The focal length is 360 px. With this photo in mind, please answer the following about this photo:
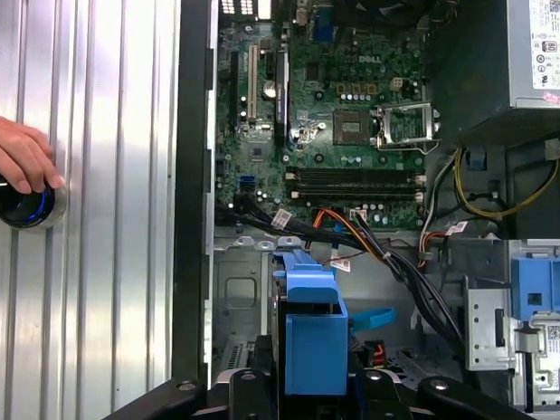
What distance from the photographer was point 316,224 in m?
0.371

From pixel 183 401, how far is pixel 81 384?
39.9 centimetres

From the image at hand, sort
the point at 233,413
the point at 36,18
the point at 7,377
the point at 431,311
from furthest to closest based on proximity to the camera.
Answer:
the point at 36,18, the point at 7,377, the point at 431,311, the point at 233,413

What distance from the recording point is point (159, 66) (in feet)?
1.440

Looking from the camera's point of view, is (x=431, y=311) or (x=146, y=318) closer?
(x=431, y=311)

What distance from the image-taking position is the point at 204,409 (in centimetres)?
10.4

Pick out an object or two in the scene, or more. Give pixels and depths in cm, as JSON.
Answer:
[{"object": "disk", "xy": [312, 332], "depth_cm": 11.8}, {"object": "blue-ringed knob", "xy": [25, 205], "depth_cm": 37.6}]

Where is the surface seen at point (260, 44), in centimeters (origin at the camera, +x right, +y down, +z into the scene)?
(-2.3, -19.5, 42.4)

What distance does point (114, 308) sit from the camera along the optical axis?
41.7cm

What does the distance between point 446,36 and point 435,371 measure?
358 millimetres

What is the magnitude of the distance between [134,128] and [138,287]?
189 mm

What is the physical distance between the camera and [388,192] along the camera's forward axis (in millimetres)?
409

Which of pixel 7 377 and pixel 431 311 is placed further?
pixel 7 377

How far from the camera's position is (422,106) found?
1.330 ft

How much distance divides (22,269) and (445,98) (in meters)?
0.518

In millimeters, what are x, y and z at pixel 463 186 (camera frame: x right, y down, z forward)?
(223, -28, 433)

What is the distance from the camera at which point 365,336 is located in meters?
0.423

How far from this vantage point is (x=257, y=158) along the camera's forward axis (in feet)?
1.361
